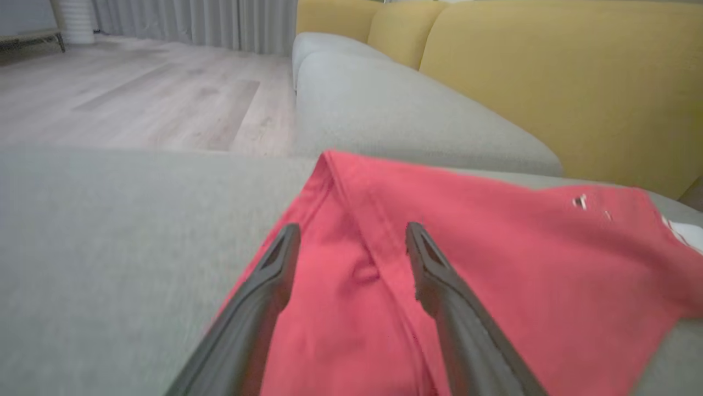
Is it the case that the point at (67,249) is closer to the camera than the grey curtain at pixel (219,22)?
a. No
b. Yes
b.
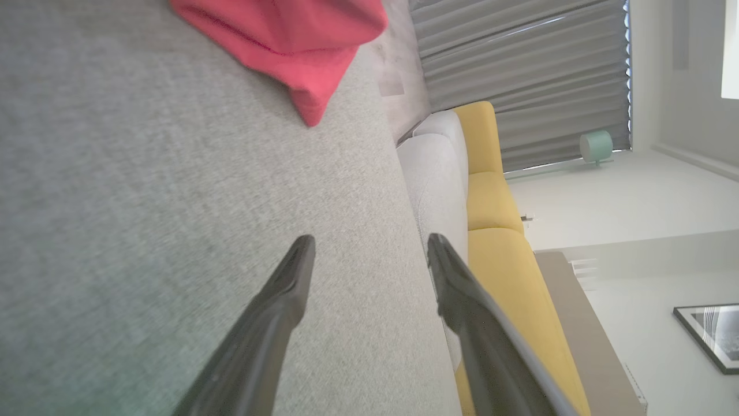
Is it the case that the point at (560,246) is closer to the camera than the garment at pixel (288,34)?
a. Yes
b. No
b.
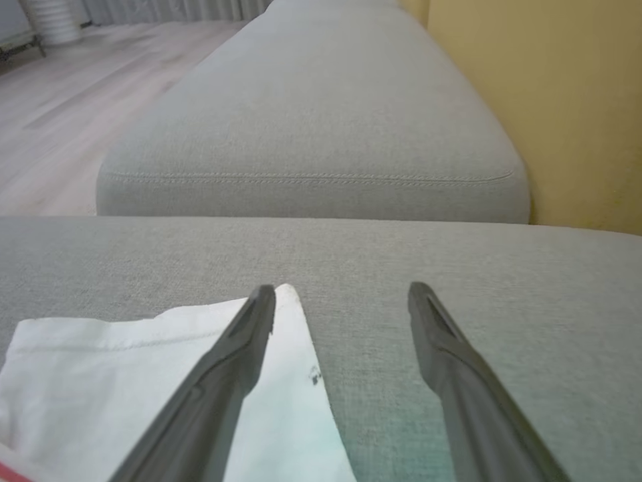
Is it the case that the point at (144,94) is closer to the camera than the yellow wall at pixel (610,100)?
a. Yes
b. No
b.
